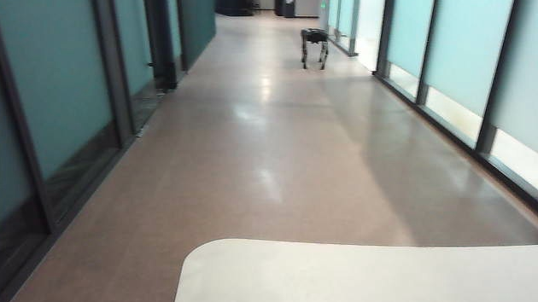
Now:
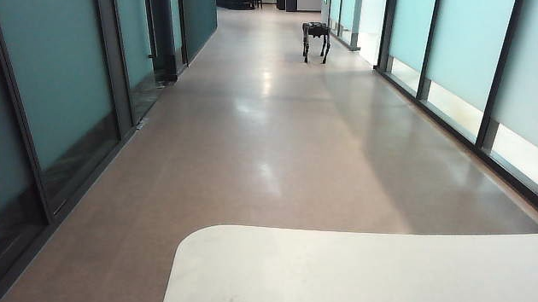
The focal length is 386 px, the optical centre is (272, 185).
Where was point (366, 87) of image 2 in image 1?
[365, 93]
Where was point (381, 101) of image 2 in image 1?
[380, 107]
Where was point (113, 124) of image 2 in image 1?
[114, 132]
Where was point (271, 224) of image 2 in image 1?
[272, 231]
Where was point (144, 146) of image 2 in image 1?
[145, 153]
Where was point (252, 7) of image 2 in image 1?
[250, 13]
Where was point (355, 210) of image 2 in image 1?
[356, 216]
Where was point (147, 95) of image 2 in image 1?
[147, 103]
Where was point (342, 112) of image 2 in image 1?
[341, 117]
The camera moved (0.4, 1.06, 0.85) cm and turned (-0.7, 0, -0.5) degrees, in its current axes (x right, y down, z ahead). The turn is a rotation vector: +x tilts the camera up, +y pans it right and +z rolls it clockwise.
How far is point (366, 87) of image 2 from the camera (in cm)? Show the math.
In image 1: (365, 93)
Lens distortion: small
Without the rotation = (365, 93) rotated by (0.7, 0, 0.5) degrees = (366, 89)
Parallax in y = 89 - 87 = 2 px, too small to triangulate
Depth by eye ≈ 324.9 cm
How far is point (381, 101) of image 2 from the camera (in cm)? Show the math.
In image 1: (380, 107)
Lens distortion: small
Without the rotation = (380, 107) rotated by (0.7, 0, 0.5) degrees = (381, 103)
Parallax in y = 103 - 101 = 2 px, too small to triangulate
Depth by eye ≈ 293.6 cm
